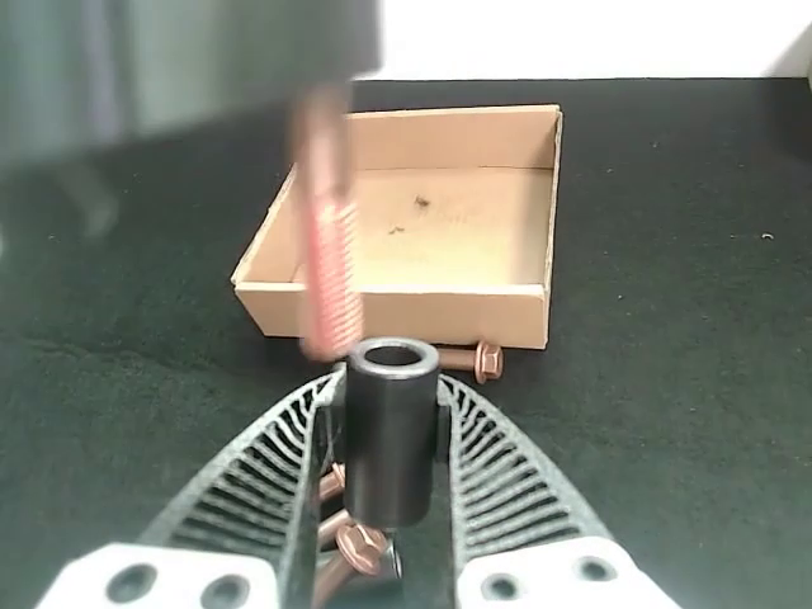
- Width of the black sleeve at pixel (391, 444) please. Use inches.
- 0.7 inches.
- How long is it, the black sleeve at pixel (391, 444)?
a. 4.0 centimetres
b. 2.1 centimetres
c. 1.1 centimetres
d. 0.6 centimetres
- a
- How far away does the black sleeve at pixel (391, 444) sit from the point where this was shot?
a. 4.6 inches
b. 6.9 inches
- a
